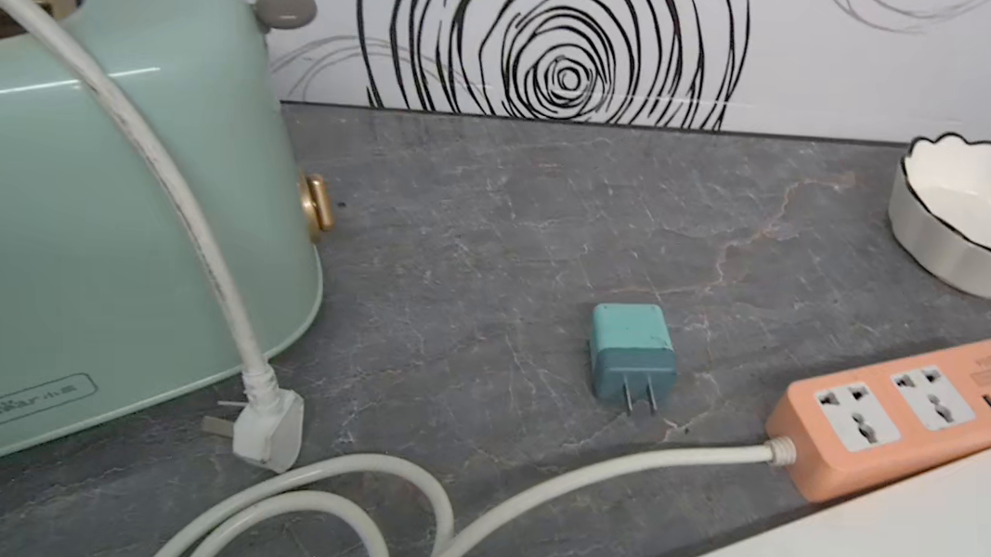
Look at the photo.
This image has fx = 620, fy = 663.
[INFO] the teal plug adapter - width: 4.4cm
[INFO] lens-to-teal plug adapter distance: 33.0cm
